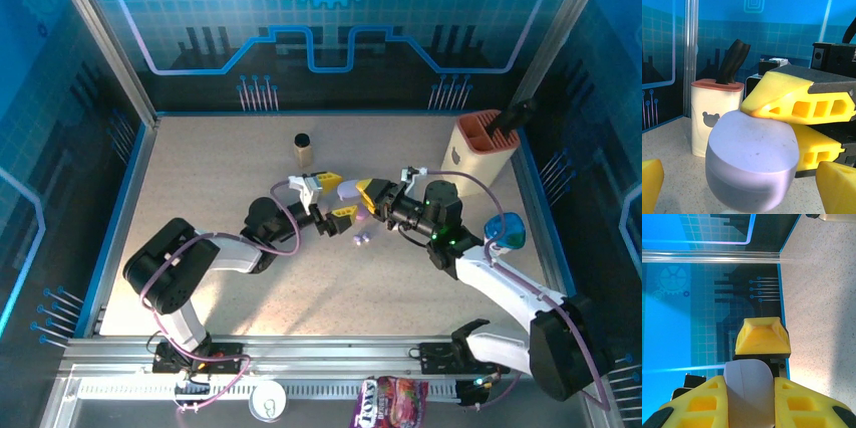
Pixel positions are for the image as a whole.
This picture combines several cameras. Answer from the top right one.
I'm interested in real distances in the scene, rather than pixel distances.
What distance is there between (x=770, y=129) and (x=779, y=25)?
0.606 meters

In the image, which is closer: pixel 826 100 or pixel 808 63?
pixel 826 100

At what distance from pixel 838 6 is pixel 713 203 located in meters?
0.635

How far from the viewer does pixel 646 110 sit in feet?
1.960

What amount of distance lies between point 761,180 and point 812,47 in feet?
1.991

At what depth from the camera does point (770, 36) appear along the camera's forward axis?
2.046ft

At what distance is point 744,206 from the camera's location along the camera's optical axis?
0.067 meters

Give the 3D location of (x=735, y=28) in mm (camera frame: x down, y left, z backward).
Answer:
(-299, 52, -659)

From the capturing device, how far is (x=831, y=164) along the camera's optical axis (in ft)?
0.291

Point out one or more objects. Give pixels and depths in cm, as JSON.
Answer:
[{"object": "case", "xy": [750, 156], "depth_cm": 6.7}]

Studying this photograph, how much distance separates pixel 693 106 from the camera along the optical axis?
437mm

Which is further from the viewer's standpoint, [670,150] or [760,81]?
[670,150]

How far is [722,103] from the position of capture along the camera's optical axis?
423 millimetres

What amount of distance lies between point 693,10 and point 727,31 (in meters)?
0.168

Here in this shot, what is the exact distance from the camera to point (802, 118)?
9.9cm

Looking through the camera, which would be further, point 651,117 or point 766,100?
point 651,117

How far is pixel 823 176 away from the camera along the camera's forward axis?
90 millimetres

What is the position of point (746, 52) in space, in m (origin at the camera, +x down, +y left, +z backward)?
(-0.145, 0.008, -0.465)
